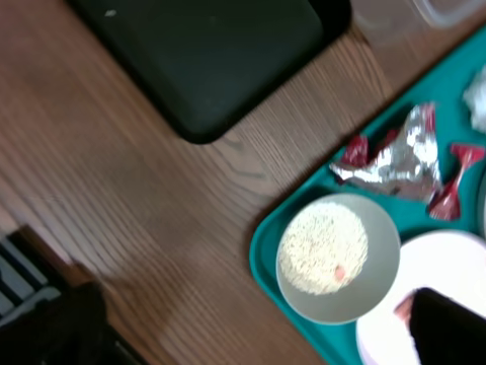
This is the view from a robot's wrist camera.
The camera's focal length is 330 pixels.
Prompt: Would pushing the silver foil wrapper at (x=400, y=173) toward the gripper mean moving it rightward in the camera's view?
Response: No

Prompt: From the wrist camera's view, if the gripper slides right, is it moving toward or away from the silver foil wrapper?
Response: Toward

